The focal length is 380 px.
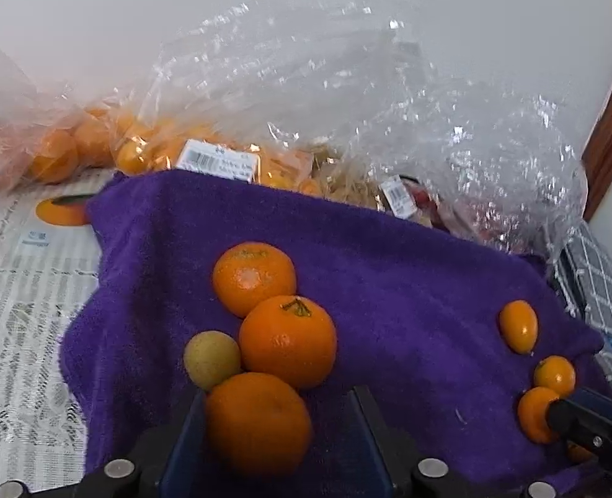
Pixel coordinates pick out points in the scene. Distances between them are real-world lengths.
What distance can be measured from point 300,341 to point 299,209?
11.9 cm

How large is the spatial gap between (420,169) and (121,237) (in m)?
0.261

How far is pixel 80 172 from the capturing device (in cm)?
25.7

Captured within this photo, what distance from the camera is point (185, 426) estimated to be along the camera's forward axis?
0.086 meters

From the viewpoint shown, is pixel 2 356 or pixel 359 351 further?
pixel 359 351

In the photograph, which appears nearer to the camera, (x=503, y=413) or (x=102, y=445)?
(x=102, y=445)

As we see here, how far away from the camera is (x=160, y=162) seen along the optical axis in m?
0.266

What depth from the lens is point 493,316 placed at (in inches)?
11.06

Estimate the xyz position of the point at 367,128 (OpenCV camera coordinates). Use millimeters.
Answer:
(58, -112, 340)

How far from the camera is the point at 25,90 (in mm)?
197

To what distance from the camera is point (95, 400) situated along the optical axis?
0.098 metres

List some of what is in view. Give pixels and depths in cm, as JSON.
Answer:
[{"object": "mandarin", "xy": [258, 422], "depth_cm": 11.0}]

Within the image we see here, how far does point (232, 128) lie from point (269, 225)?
0.106 m

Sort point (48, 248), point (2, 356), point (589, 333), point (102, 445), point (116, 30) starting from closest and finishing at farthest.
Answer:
point (102, 445) < point (2, 356) < point (48, 248) < point (589, 333) < point (116, 30)

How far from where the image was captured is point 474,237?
35.3 cm

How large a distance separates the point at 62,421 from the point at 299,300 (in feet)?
0.364

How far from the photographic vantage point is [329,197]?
12.26 inches

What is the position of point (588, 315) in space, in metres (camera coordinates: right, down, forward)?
(0.291, 0.055, 0.308)
